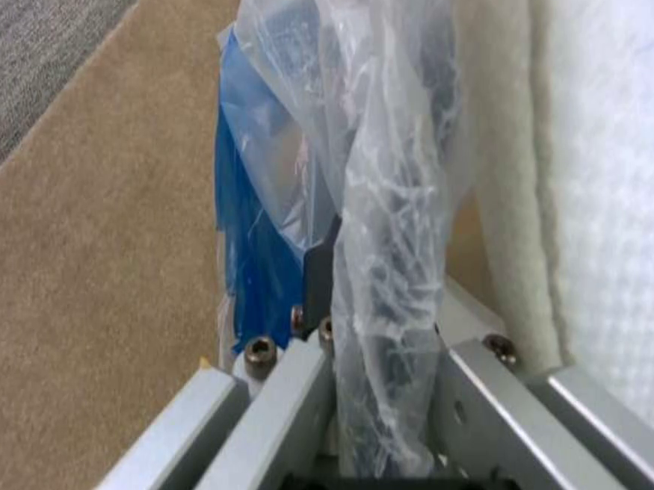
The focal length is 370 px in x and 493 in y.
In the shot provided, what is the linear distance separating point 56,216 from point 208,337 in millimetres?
226

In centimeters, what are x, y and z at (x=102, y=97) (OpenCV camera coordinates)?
(-33.5, -16.5, 52.8)

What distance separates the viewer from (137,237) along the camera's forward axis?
48.1cm

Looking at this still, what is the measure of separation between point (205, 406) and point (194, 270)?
44.8 centimetres

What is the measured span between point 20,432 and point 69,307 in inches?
4.27

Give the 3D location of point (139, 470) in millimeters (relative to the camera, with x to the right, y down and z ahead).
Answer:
(-32, 29, 61)

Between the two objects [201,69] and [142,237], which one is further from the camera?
[201,69]

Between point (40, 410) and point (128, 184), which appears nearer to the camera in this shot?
point (40, 410)

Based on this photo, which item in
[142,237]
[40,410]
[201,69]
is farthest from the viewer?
[201,69]

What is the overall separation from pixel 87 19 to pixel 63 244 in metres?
0.300

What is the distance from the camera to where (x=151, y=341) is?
447 millimetres

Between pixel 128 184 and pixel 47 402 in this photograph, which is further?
pixel 128 184

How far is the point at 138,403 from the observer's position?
421 millimetres

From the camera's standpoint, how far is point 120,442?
403mm

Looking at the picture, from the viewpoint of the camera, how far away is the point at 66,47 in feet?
1.765

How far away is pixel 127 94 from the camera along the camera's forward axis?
1.782 ft

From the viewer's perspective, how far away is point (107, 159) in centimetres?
50.0

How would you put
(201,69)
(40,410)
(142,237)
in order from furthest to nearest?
(201,69) > (142,237) > (40,410)

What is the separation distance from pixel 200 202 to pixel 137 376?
0.641ft

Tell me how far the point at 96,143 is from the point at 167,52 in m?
0.171

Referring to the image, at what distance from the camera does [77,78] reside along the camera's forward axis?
0.525m

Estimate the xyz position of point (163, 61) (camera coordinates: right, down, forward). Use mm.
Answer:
(-268, -225, 584)

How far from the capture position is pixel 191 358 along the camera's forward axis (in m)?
0.456
